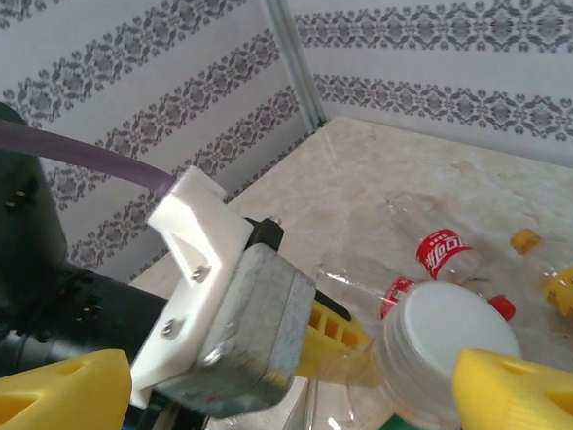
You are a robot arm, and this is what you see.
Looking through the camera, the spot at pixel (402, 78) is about 71cm away.
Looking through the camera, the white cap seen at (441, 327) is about 11cm away.
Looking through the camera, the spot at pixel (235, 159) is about 89cm away.
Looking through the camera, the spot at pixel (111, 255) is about 78cm away.
